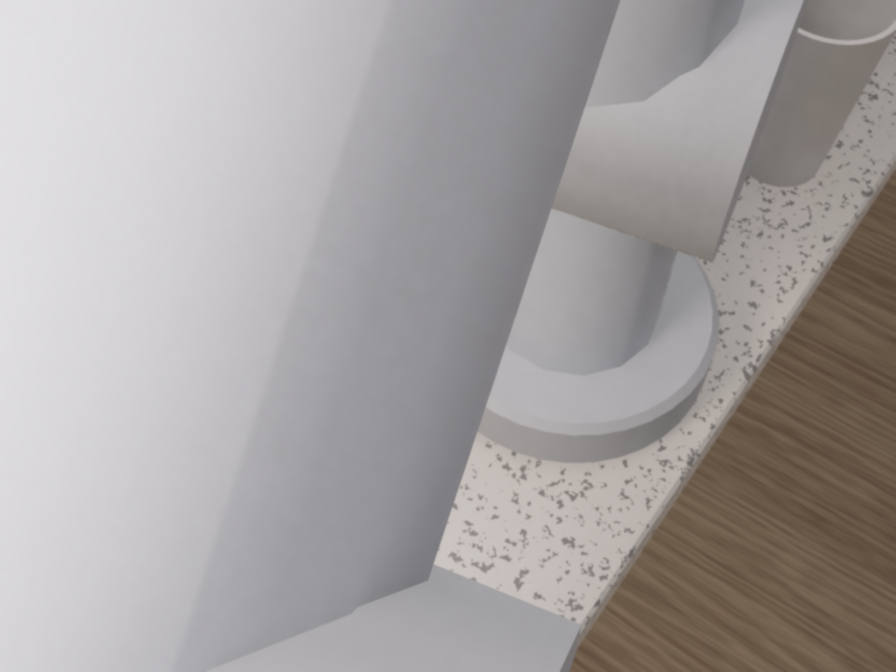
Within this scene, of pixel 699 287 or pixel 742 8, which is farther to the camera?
pixel 699 287

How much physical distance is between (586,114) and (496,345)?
287 millimetres

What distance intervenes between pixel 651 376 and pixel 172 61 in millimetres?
468

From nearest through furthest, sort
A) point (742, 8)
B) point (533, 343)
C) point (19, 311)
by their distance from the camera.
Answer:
point (19, 311) < point (742, 8) < point (533, 343)

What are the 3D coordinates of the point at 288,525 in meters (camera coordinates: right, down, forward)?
(-0.015, 0.018, 0.114)

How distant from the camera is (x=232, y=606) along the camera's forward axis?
0.112 metres

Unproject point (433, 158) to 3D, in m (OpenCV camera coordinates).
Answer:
(-0.001, -0.017, 0.115)

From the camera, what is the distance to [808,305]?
1.724 meters

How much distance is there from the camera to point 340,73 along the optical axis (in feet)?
0.351

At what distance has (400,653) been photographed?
11.8cm

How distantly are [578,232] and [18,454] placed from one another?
0.380 metres

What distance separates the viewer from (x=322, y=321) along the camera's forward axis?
11.1 centimetres

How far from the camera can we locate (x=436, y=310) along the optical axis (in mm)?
119

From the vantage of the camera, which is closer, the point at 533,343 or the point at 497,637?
the point at 497,637

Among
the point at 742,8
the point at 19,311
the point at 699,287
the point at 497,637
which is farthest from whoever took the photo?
the point at 699,287

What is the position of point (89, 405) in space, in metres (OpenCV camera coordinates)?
(-0.032, 0.006, 0.105)

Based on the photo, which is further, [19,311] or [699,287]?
[699,287]

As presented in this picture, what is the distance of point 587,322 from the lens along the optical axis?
0.518 meters

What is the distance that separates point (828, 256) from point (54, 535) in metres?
0.591

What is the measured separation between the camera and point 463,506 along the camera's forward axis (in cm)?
55.3

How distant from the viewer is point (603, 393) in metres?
0.548

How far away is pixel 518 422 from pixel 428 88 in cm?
43.7
